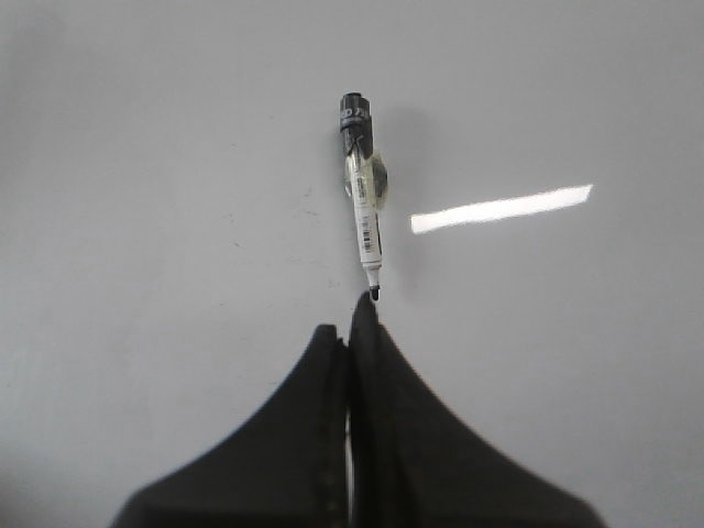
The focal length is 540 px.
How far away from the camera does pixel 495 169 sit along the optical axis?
1.223ft

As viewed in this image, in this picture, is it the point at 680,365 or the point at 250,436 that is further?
the point at 680,365

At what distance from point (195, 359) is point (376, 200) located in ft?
0.55

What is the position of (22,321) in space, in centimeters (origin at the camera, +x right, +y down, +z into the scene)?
(-23.3, 5.8, 38.4)

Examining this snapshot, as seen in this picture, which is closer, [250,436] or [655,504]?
[250,436]

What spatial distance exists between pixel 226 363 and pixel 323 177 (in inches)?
5.77

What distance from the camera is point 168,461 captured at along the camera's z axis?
0.38 meters

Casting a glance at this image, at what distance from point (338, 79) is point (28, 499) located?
0.37 meters

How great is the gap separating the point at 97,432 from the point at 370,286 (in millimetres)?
216

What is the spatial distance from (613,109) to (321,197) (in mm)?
208

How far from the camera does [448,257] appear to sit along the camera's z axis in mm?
372

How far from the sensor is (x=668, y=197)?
366 mm

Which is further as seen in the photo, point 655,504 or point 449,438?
point 655,504

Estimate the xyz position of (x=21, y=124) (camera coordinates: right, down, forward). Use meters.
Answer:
(-0.237, -0.082, 0.389)

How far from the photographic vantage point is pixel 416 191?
0.38 metres

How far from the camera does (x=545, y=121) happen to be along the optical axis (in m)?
0.37

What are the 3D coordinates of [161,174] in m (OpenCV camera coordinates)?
(-0.136, -0.046, 0.383)

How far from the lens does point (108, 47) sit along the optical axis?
1.274ft

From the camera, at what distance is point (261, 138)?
38.2cm

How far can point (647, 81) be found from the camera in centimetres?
37.0
